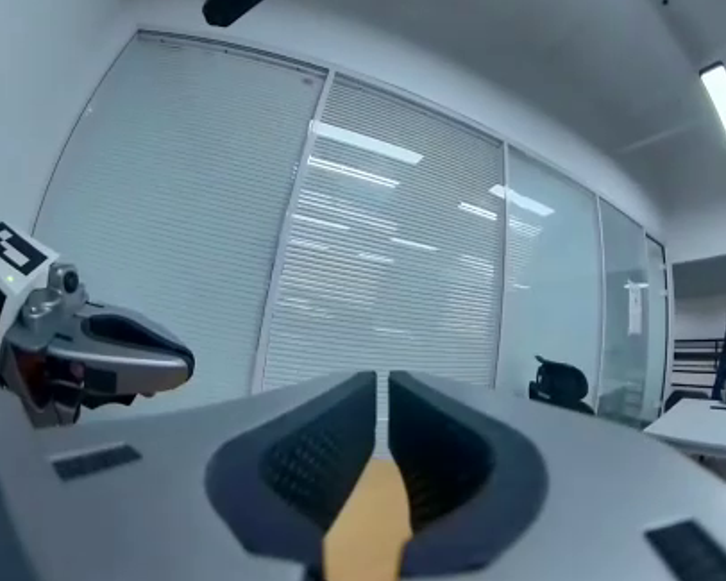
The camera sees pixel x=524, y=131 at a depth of 142.8 cm.
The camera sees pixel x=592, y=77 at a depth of 149.5 cm.
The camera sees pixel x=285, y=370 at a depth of 101.6 cm.
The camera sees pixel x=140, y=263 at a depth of 86.3 cm.
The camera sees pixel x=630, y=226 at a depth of 184.6 cm.
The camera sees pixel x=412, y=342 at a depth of 117.4 cm.
